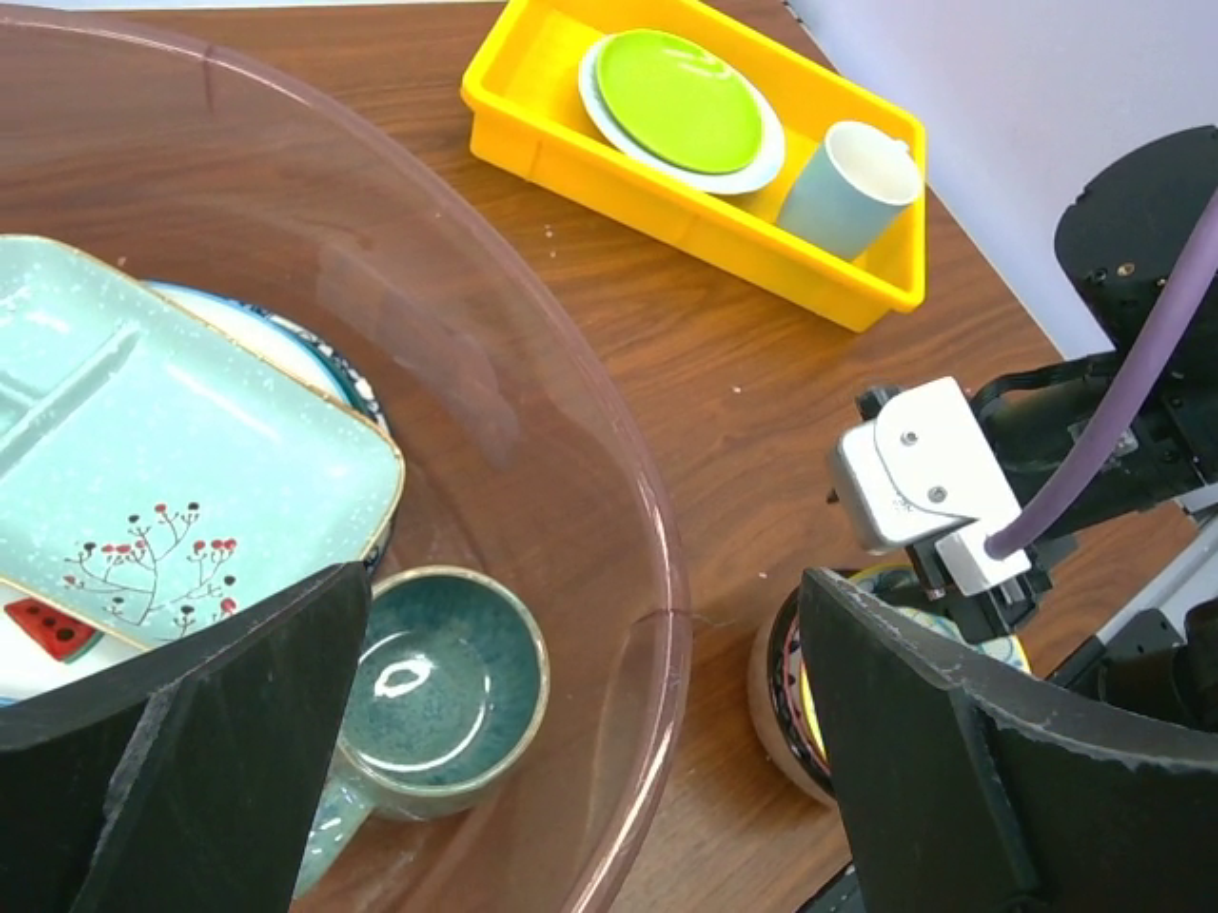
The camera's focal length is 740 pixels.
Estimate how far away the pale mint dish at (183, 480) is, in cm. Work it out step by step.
Physical size ≈ 13.7 cm
Opposite edges: (70, 614), (220, 331)
Size in the image = √((220 - 70)² + (614 - 331)²) = 320 px
Depth = focal length · physical size / size in the image = 740 · 13.7 / 320 = 31.7 cm
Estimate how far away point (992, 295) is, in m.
0.71
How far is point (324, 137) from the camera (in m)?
0.32
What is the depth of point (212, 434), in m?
0.34
